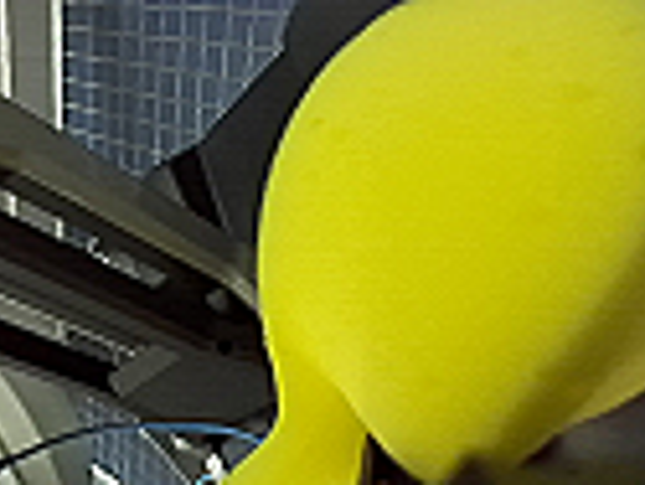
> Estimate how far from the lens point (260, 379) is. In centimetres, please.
Roughly 26.3 cm.
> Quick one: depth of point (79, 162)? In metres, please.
Roughly 0.226 m.
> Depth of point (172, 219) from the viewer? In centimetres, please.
Roughly 24.9 cm.
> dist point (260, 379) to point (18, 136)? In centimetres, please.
Roughly 17.4 cm.
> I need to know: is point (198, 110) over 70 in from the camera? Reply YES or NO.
NO.
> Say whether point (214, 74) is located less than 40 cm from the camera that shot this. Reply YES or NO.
NO.
